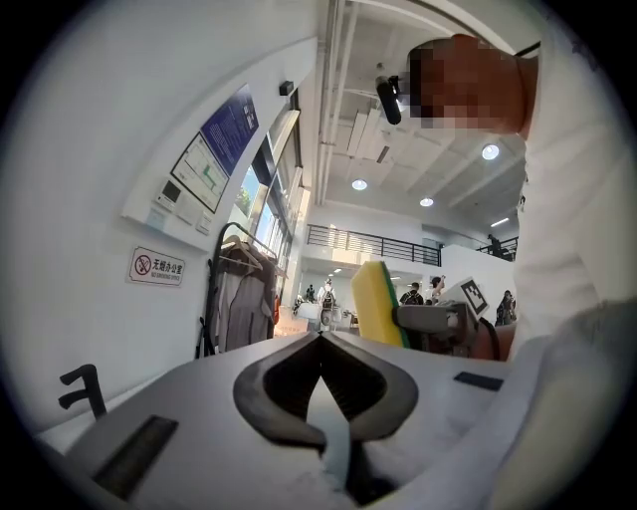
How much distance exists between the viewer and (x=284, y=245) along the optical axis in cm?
361.3

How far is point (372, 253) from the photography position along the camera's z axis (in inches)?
208.69

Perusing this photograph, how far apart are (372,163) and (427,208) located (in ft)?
10.55

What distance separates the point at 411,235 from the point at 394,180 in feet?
7.28

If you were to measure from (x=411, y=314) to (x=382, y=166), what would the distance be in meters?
5.56

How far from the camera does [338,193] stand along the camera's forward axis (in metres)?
5.52

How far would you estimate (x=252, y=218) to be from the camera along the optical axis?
176.7 cm

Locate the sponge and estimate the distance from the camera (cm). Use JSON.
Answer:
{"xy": [376, 303], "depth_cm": 17.9}

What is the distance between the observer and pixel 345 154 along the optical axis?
4116 mm

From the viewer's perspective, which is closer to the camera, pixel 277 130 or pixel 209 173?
pixel 209 173

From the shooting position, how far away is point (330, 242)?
17.634 feet

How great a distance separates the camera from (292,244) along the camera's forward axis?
14.559ft

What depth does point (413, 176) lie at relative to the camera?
14.663 feet

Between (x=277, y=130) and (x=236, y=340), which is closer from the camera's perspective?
(x=236, y=340)

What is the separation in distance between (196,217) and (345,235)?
5.19m

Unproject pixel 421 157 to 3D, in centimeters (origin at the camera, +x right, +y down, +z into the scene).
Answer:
(331.6, -308.6, 367.4)

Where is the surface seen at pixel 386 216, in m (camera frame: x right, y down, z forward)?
(2.778, -1.544, 5.515)

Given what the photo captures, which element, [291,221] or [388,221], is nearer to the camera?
[291,221]
